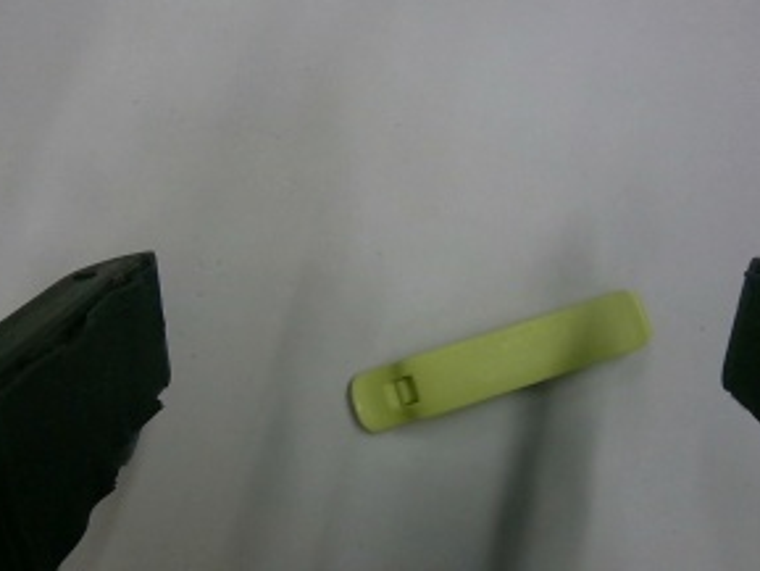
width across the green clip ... 1.3 centimeters
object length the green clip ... 6.7 centimeters
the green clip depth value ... 11.8 centimeters
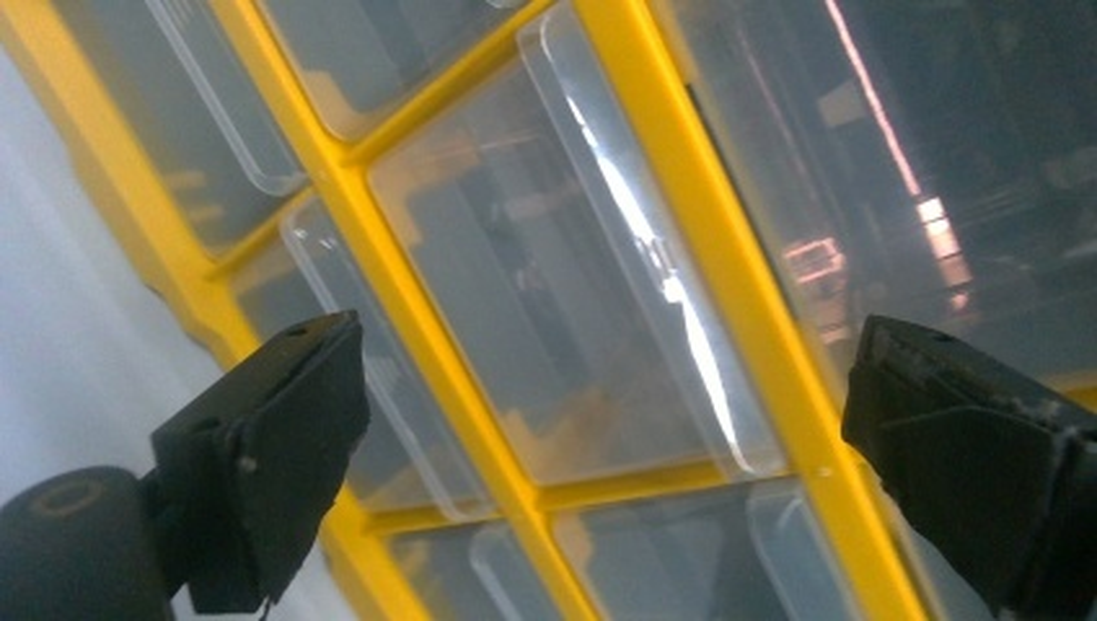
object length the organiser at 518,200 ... 10.9 centimeters
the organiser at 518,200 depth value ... 14.4 centimeters
